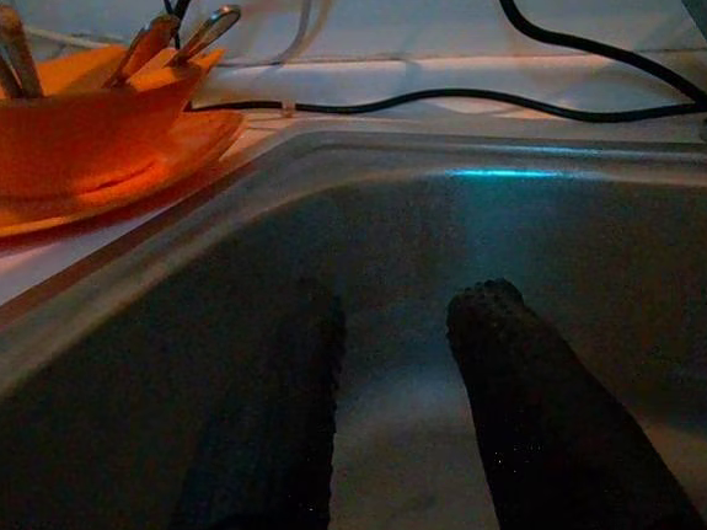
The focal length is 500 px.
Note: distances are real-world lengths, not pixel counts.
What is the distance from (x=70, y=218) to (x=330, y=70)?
226 mm

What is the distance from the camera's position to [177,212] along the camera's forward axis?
0.24 m

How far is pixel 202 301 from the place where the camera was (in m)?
0.21

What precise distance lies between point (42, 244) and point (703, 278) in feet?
1.04

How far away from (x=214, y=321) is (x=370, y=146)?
0.479 feet

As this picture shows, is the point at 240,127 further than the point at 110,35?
No

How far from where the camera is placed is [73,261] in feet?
0.70

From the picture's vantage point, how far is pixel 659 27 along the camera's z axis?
0.28m

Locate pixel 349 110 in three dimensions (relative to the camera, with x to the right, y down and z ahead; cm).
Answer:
(-0.3, -11.7, 36.6)

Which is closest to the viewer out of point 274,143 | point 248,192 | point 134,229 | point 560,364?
point 560,364

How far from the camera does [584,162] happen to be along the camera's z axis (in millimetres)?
248

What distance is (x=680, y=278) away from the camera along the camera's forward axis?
0.24 metres

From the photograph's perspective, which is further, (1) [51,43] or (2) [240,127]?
(1) [51,43]

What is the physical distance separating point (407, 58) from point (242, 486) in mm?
349

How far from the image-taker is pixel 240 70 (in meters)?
0.40

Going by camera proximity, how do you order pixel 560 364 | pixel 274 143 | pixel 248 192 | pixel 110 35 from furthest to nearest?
pixel 110 35 > pixel 274 143 > pixel 248 192 > pixel 560 364

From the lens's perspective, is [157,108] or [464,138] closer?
[157,108]

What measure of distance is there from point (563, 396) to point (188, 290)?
0.17 m

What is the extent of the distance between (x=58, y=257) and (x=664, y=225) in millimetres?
282

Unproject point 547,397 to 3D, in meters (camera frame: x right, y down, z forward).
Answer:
(0.026, 0.018, 0.065)

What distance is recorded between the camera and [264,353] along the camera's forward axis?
0.07 metres

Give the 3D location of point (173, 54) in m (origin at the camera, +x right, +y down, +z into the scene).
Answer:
(-0.091, -0.107, 0.247)

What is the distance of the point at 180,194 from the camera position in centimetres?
26.0
